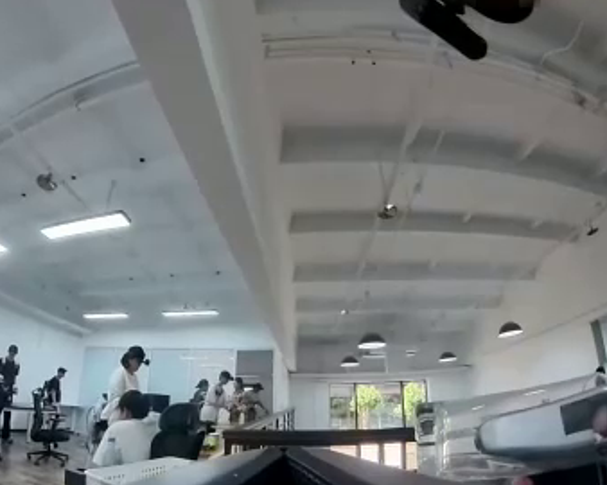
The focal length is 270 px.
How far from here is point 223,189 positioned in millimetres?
1316

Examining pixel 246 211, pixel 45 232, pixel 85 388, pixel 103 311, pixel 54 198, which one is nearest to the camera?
pixel 246 211

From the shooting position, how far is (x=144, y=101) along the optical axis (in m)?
2.242

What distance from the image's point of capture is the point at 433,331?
5897mm

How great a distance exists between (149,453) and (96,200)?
3.375 meters

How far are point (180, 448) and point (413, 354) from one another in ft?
18.685

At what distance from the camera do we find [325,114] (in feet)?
8.795

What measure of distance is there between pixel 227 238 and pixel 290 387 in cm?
439.9

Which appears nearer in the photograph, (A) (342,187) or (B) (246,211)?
(B) (246,211)

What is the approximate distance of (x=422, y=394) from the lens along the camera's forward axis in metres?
5.009

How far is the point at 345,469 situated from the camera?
6.7 centimetres

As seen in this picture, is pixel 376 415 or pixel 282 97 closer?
pixel 282 97

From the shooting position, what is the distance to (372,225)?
404.0 cm

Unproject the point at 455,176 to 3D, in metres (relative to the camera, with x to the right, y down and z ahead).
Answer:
(1.936, -0.910, 3.391)

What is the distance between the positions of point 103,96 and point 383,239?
13.177 feet

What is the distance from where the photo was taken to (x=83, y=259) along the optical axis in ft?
13.408

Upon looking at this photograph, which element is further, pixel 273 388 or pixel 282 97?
pixel 273 388

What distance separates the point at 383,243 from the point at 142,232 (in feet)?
12.528

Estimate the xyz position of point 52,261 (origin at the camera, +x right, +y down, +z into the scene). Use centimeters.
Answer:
(-466.5, 6.6, 395.8)

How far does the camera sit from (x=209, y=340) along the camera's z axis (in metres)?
5.076

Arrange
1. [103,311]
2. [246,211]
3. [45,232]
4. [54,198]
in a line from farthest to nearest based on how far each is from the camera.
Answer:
[103,311], [54,198], [45,232], [246,211]

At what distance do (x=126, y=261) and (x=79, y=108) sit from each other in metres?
3.124

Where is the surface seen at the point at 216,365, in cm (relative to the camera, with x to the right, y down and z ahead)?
(-173.4, 239.0, 478.4)
